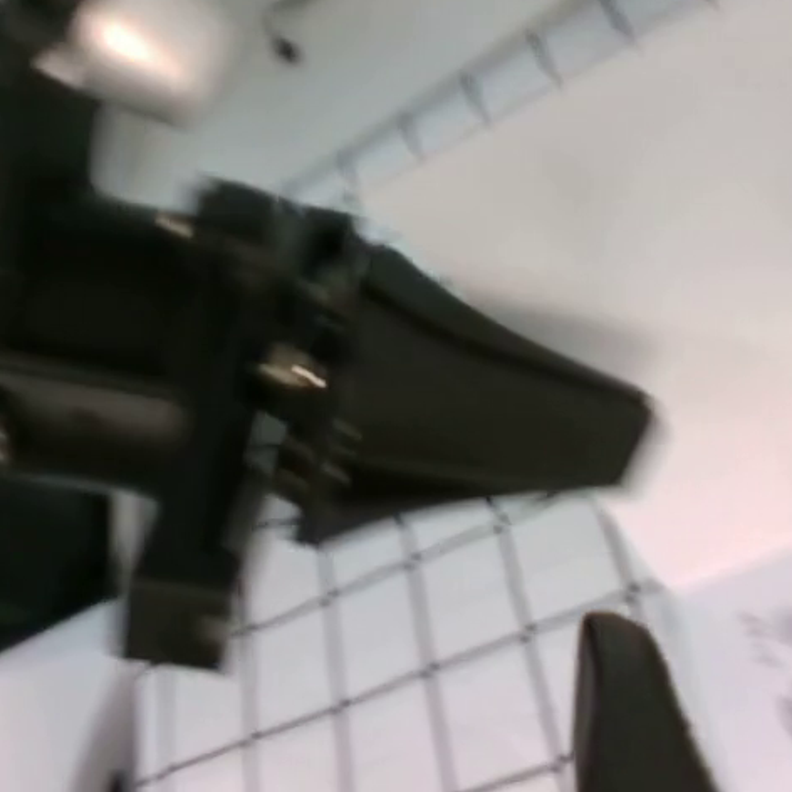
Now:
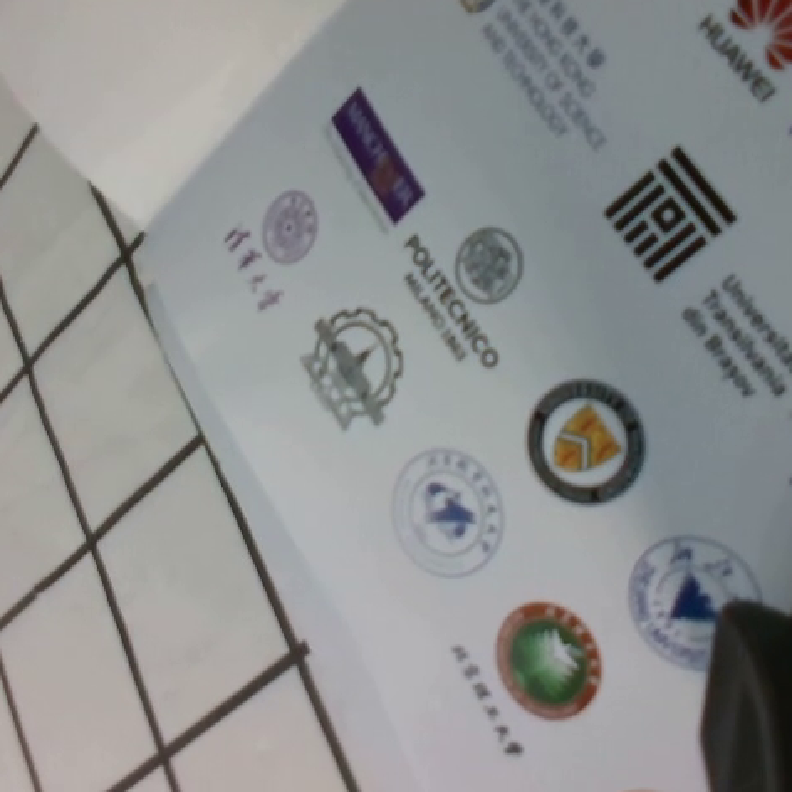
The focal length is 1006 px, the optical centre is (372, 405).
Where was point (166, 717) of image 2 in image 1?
out of view
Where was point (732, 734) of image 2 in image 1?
on the gripper
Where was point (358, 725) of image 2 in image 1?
out of view
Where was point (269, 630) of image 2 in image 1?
out of view
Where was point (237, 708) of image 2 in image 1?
out of view
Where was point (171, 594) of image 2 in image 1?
out of view
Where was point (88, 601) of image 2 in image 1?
out of view
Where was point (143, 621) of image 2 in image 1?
out of view
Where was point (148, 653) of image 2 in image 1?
out of view
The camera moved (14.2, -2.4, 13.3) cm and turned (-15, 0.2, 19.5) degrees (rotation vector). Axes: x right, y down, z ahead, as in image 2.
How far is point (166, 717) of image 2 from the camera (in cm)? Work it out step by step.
Match in image 1: out of view, so can't triangulate
Estimated depth ≈ 21.6 cm
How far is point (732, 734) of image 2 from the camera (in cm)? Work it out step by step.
Match in image 1: it moves with the camera, so can't triangulate
Estimated depth ≈ 10.7 cm
